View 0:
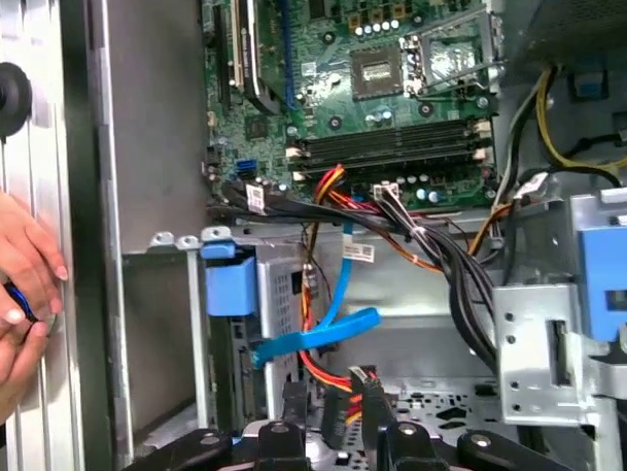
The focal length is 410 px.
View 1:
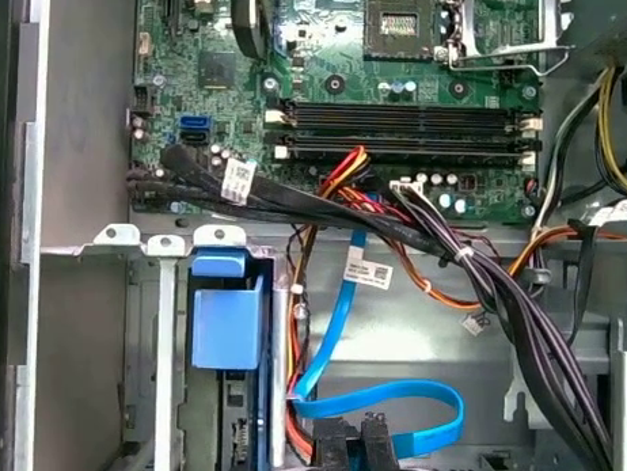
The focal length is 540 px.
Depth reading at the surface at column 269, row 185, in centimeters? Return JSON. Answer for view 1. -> {"value_cm": 24.8}
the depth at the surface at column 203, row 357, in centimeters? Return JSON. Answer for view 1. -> {"value_cm": 17.9}
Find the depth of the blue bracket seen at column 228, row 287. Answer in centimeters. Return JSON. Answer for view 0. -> {"value_cm": 21.9}
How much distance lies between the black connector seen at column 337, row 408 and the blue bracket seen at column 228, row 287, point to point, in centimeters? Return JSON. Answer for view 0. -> {"value_cm": 8.5}
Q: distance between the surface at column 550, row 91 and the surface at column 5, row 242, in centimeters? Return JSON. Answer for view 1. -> {"value_cm": 30.9}
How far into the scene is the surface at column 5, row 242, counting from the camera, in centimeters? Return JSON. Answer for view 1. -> {"value_cm": 16.5}
